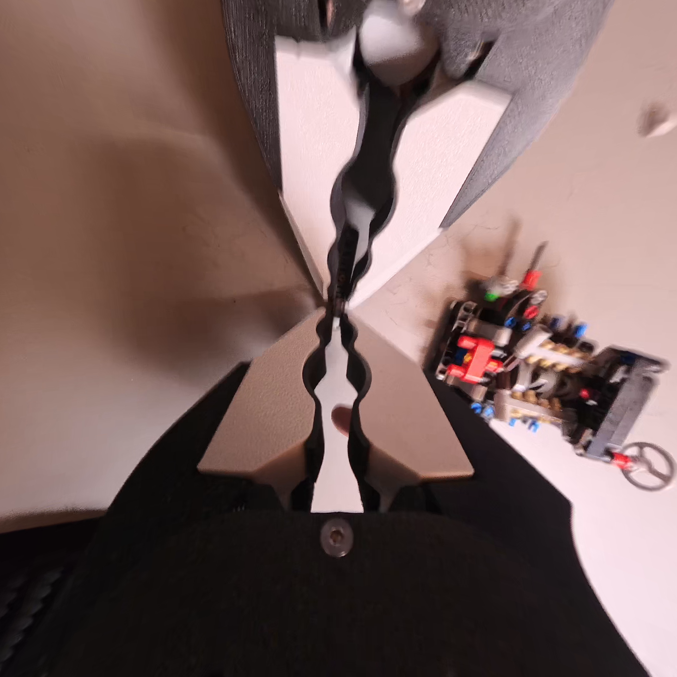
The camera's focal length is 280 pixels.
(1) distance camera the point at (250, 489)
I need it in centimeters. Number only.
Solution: 6.1
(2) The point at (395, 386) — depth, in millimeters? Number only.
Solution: 87
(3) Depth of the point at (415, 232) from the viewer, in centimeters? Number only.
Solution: 10.9
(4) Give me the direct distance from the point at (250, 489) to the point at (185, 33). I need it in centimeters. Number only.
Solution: 19.8
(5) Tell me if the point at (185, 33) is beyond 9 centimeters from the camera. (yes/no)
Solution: yes
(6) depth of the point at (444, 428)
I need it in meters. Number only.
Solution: 0.074
